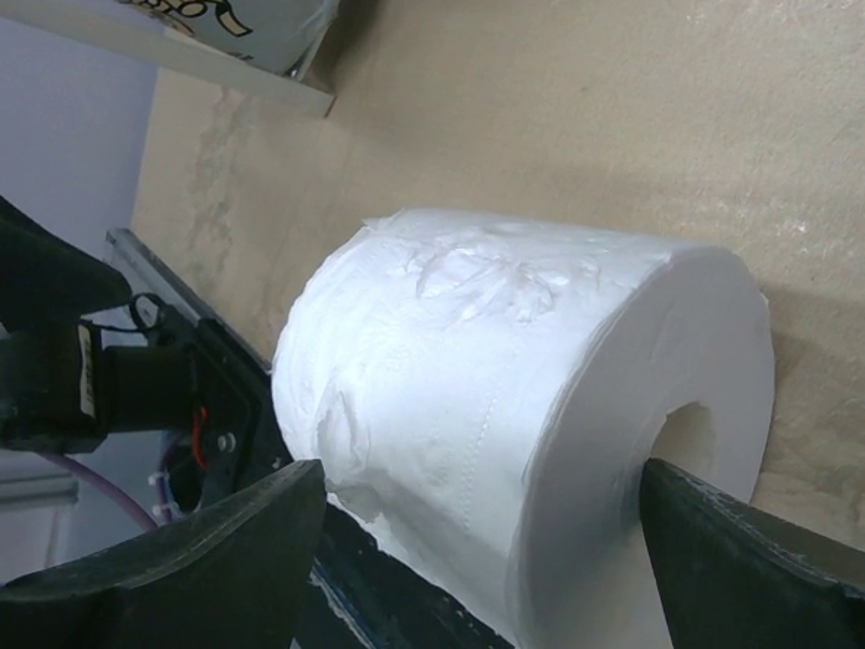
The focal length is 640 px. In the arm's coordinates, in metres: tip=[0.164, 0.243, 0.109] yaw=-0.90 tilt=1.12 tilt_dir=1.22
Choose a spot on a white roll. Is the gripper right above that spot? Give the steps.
White roll: pixel (503, 342)
Where the gripper would land: (476, 464)
Error right in the picture ≈ 0.020 m
Error up in the picture ≈ 0.026 m
Picture right, in the arm's axes = (cos(yaw), sin(yaw)) = (cos(-0.90), sin(-0.90)) = (0.622, -0.783)
Picture up, in the arm's axes = (-sin(yaw), cos(yaw)) = (0.783, 0.622)
Move = error right × picture right + error up × picture up = 0.020 × (0.622, -0.783) + 0.026 × (0.783, 0.622) = (0.033, 0.001) m
Goal = tip + move = (0.164, 0.243) + (0.033, 0.001) = (0.197, 0.244) m
Length of the move = √(0.033² + 0.001²) = 0.033 m
Lined up (within 0.02 m)? 0.033 ≥ 0.02, so no
